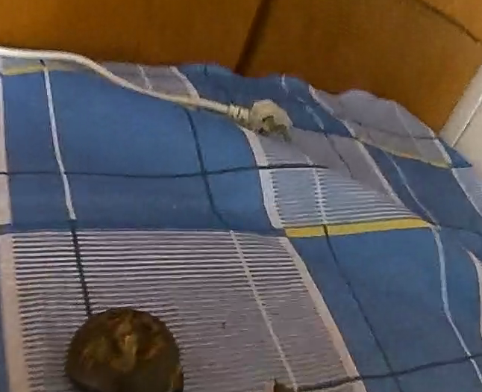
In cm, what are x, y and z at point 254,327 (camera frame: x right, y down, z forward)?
(0.8, 6.8, 23.5)

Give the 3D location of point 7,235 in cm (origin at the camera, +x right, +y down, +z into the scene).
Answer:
(-11.9, 1.7, 21.4)

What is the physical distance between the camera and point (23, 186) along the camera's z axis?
245mm

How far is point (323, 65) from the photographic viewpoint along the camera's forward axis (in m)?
0.534

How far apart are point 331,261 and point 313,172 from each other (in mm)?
64

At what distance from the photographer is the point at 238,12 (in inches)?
17.75

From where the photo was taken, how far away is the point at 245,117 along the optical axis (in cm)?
38.0

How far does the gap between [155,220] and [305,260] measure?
0.326 feet

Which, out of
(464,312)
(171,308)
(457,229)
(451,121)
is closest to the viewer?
(171,308)

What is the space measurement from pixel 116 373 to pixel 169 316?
6.0cm

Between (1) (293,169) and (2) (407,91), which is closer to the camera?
(1) (293,169)

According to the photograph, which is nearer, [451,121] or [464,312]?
[464,312]

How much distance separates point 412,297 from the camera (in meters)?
0.317

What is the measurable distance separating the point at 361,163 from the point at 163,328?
1.013 feet

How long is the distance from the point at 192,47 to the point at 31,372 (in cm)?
37.2

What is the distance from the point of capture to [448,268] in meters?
0.334

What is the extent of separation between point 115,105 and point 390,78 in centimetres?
41.1

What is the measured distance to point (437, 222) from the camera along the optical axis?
1.407 ft

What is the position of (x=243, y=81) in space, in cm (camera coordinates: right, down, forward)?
(0.8, -12.2, 48.1)

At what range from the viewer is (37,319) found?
0.186m

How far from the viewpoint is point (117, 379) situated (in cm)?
15.9

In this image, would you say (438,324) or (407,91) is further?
(407,91)

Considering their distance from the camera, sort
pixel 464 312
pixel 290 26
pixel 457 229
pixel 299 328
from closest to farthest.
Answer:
pixel 299 328 → pixel 464 312 → pixel 457 229 → pixel 290 26
